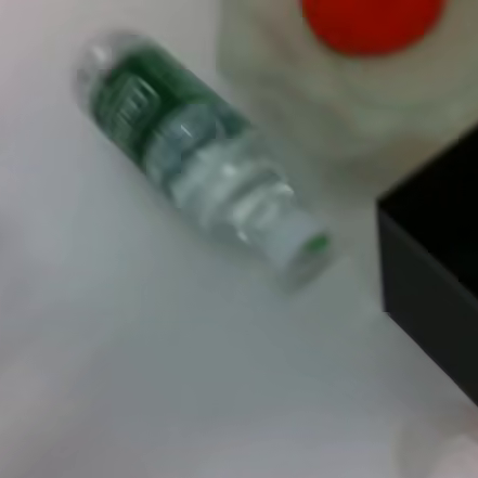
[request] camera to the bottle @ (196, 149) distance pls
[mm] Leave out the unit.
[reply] 327
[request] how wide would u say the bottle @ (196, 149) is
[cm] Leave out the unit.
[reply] 5.8
